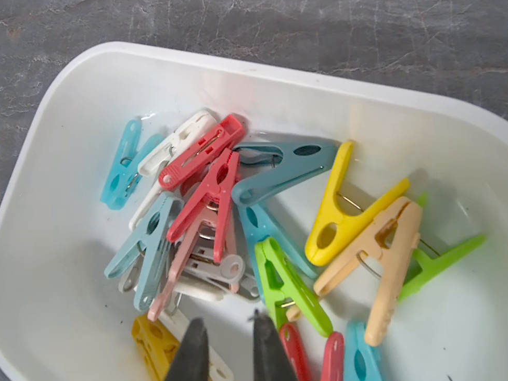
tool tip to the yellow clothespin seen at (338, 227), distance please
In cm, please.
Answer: 9.3 cm
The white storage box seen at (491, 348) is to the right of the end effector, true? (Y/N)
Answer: Y
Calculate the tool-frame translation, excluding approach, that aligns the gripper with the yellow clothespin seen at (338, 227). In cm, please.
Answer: 5.5 cm to the right, then 2.2 cm down
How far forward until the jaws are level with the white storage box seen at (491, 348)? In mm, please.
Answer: 32 mm
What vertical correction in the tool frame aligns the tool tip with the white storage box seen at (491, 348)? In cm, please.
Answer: 4.8 cm down
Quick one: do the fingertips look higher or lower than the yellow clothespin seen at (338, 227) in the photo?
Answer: lower
